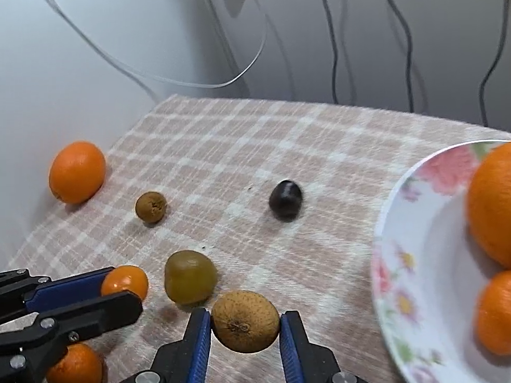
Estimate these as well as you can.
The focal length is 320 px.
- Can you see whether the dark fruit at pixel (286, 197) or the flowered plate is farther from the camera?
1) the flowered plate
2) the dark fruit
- 2) the dark fruit
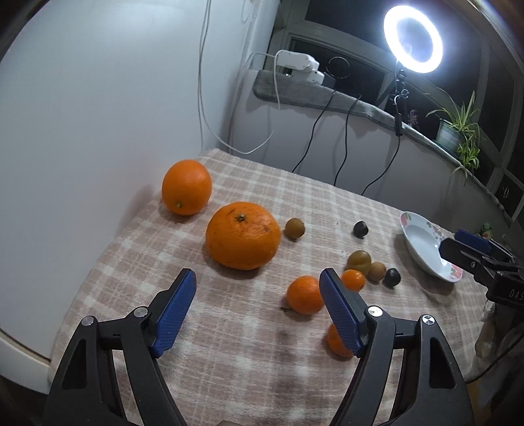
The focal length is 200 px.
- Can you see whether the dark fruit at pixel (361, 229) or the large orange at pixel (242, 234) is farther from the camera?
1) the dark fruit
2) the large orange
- 1) the dark fruit
